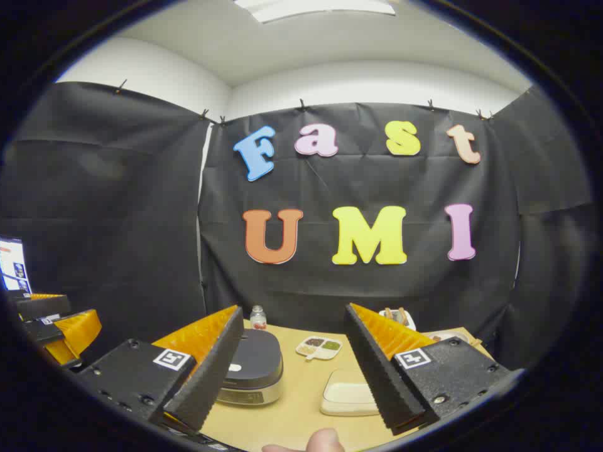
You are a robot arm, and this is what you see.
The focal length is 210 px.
Next, the distance between pixel (293, 278) and pixel (156, 161). Use metres. Round it. Return JSON. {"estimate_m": 1.04}
What's the range from the camera to pixel (311, 277)? Use metres. Round it. Return JSON. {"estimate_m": 0.97}
What depth would a depth sensor at the camera report for pixel (156, 161)? Use metres. Round it. Return JSON. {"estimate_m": 0.85}
How far does the camera sit from pixel (355, 133)? Use metres. Round it. Return JSON. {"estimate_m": 1.00}
Distance of pixel (142, 309) from the lens? Use metres. Round it. Return JSON. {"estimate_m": 0.74}
What is the true 3D distance from pixel (355, 133) to pixel (181, 188)? Use metres. Round it. Return JSON. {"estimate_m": 1.03}
What's the camera depth reading for pixel (181, 188)? Use metres. Round it. Return JSON. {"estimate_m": 0.95}
How far is it from pixel (142, 309) over to pixel (156, 315)? Use metres. Round it. Return JSON. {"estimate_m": 0.09}
